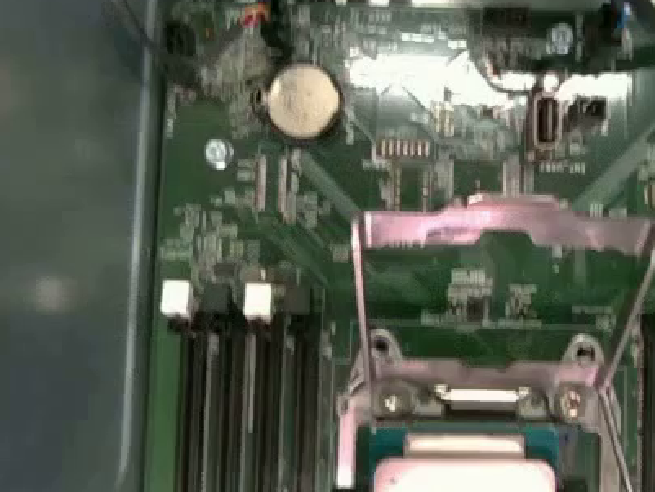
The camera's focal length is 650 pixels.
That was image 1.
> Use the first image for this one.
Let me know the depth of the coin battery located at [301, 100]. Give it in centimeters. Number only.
20
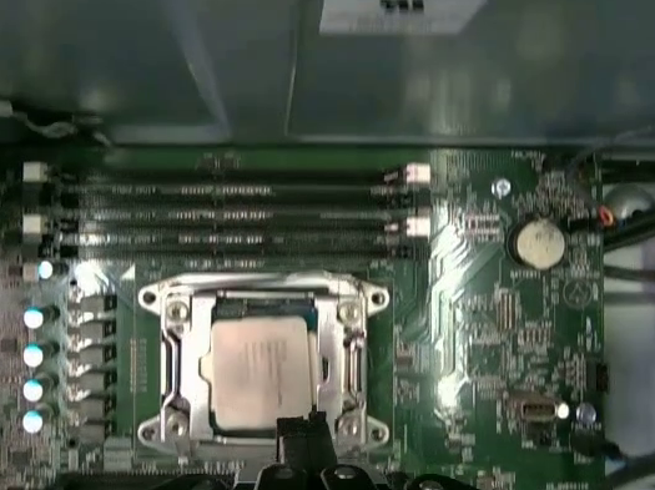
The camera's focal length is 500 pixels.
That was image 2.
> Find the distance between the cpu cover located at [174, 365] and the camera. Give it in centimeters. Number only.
20
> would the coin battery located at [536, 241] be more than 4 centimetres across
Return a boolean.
false
